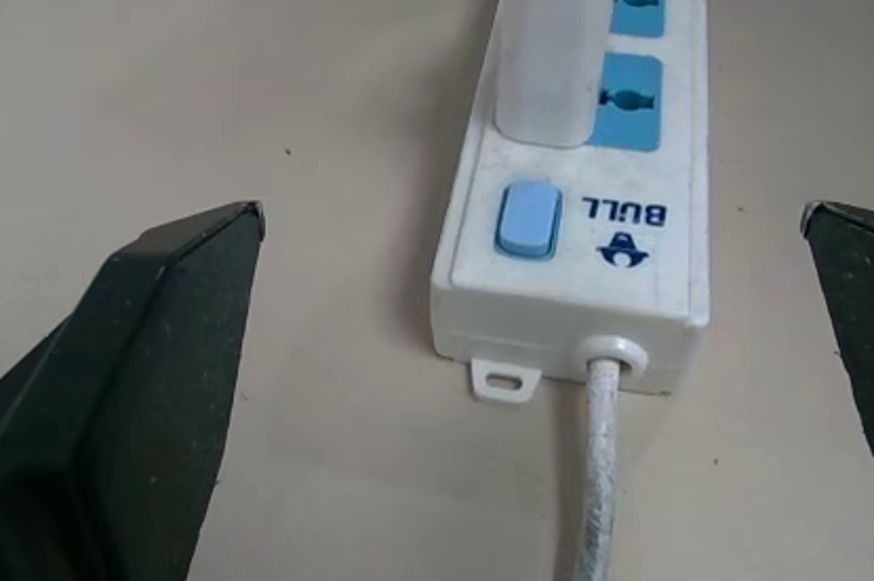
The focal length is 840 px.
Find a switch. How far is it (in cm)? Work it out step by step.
Location: (529, 219)
Edges: (500, 214), (558, 224)
Size in the image = √((558 - 500)² + (224 - 214)²) = 59 px
True size ≈ 1.3 cm
Distance from the camera = focal length · true size / size in the image = 840 · 1.3 / 59 = 18.5 cm
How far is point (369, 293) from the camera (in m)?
0.214
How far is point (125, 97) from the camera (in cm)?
26.0
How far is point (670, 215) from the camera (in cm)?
18.4
